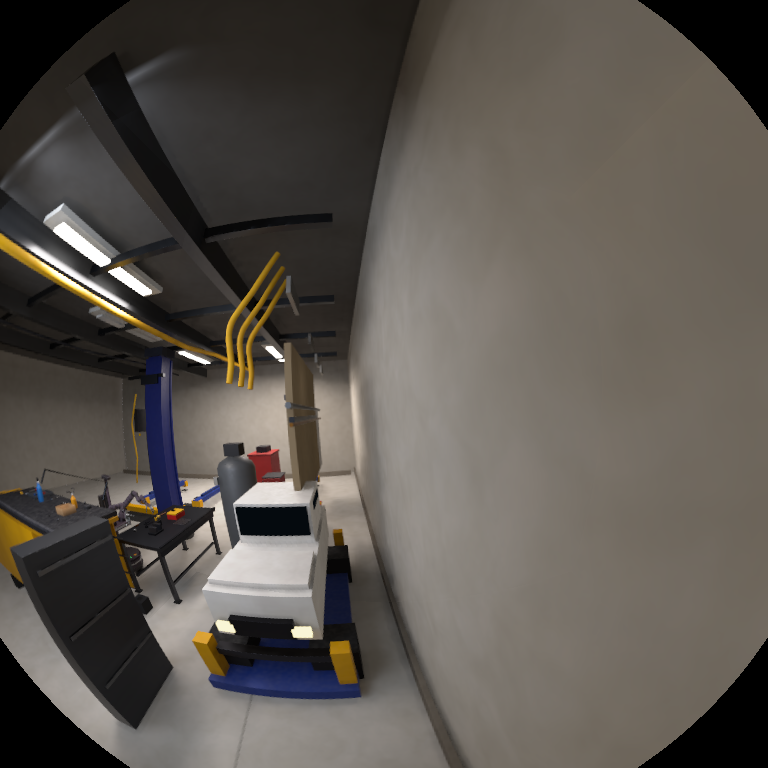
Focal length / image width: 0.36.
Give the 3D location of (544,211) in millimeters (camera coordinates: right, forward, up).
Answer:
(305, 394, 328)

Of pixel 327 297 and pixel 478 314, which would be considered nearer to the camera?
pixel 478 314

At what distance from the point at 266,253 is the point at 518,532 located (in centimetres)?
374.9

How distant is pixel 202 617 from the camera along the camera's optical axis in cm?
188.6

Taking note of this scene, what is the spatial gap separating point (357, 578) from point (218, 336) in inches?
242.65

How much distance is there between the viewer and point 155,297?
342.3 cm

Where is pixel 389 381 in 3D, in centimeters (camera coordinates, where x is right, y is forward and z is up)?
(4.2, 212.4, 1.9)

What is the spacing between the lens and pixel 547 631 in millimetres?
364

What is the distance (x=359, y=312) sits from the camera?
171.56 inches

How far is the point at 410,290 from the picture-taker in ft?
4.487

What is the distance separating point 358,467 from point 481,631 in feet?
25.190

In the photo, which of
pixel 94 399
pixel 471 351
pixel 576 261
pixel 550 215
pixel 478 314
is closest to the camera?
pixel 576 261

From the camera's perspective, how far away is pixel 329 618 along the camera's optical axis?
82.68 inches

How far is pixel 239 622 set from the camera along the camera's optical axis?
127.2 cm

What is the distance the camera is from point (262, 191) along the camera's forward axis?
6.571ft

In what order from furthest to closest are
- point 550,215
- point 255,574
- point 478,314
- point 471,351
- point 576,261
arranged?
point 255,574 → point 471,351 → point 478,314 → point 550,215 → point 576,261

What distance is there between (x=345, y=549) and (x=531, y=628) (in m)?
3.493

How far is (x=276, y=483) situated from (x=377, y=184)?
3.449 metres

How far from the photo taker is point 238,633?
1251 millimetres

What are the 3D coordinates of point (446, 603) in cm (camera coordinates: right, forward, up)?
(29.4, 99.4, -103.1)

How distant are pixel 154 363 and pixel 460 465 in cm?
687.0

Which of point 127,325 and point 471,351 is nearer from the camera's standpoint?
point 471,351

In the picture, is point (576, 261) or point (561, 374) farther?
point (561, 374)
